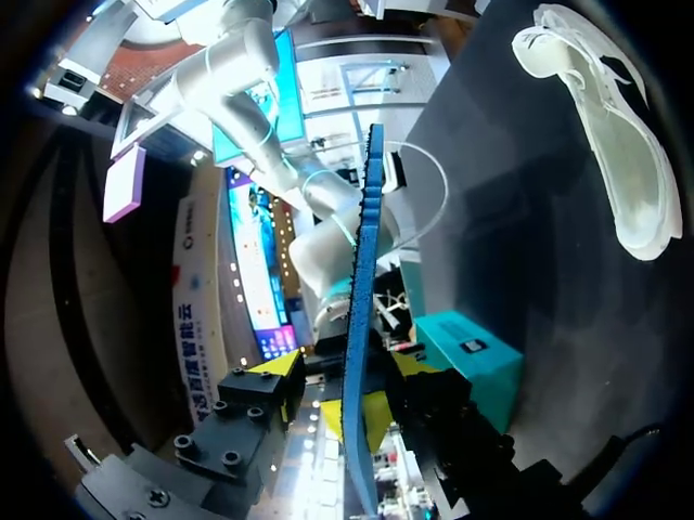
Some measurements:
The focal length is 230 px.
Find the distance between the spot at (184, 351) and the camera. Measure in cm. 448.7 centimeters
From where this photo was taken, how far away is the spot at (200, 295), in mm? 4665 millimeters
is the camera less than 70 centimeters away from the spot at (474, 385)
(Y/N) Y
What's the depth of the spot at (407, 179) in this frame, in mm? 921 millimeters
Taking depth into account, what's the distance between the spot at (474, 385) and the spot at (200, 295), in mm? 5721 millimeters
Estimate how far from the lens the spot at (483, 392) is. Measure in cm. 32.6 centimeters
